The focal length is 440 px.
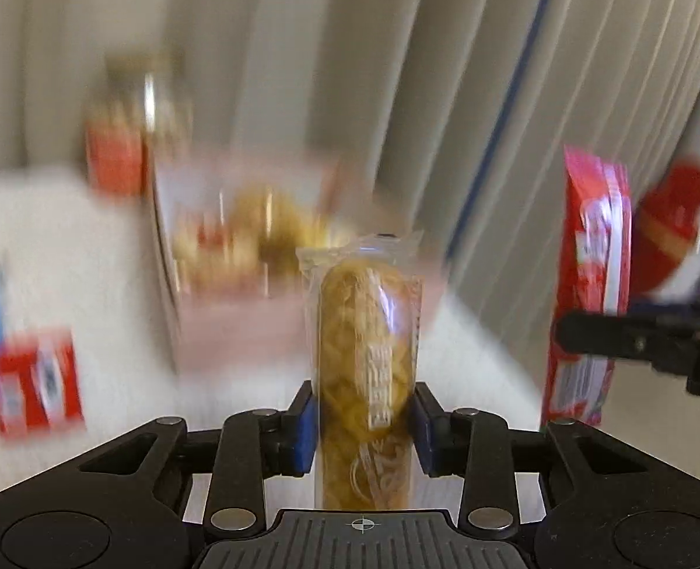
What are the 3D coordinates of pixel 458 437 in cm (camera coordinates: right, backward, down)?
(2.7, -10.3, 3.8)

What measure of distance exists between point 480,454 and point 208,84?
19.73 inches

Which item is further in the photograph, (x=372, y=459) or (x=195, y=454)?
(x=372, y=459)

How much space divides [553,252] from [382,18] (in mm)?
706

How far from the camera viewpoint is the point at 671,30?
652 mm

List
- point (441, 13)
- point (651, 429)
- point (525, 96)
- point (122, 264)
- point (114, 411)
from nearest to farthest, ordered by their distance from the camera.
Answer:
1. point (114, 411)
2. point (122, 264)
3. point (441, 13)
4. point (525, 96)
5. point (651, 429)

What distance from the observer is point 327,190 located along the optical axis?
463mm

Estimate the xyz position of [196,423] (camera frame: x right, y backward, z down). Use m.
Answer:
(-0.092, -0.242, 0.083)

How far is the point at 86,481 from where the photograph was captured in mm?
63

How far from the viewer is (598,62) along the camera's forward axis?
0.626 m

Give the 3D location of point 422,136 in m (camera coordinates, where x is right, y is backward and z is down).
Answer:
(0.097, -0.564, -0.200)

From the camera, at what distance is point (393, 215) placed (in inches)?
14.68

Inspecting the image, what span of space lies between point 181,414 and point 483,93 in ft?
1.855

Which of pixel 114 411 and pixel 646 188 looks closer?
pixel 114 411

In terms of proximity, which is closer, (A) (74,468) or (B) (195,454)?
(A) (74,468)

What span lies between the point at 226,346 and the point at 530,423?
0.232 metres

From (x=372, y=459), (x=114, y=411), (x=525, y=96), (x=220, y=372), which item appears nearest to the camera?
(x=372, y=459)

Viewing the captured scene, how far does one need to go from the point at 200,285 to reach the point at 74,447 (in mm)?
163

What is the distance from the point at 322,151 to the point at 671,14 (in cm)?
83.5

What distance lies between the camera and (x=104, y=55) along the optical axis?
372 mm

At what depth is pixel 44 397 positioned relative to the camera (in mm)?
218

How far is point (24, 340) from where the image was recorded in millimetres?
243

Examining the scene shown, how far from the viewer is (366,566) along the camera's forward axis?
0.050 m
